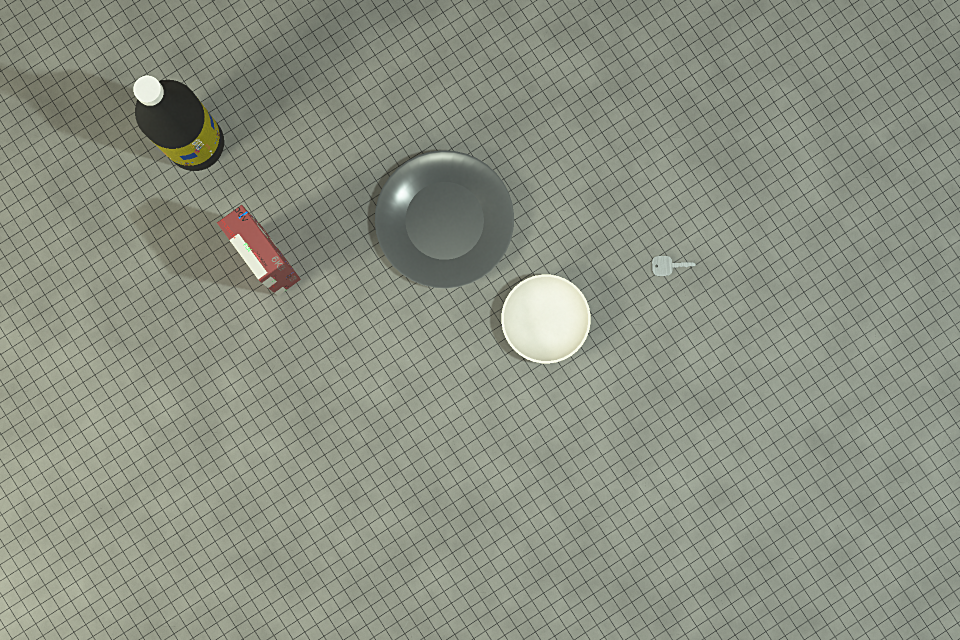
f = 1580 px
The bowl at pixel [546, 318] less wide than 0.086 m?
(1) No (2) Yes
1
Measure the bowl at pixel [546, 318] to the bottle at pixel [177, 123], straight line.
(1) 0.53 m (2) 1.08 m (3) 0.26 m
1
Can I get the width of the plate at pixel [444, 219]?
(1) 0.08 m (2) 0.38 m (3) 0.04 m (4) 0.18 m
4
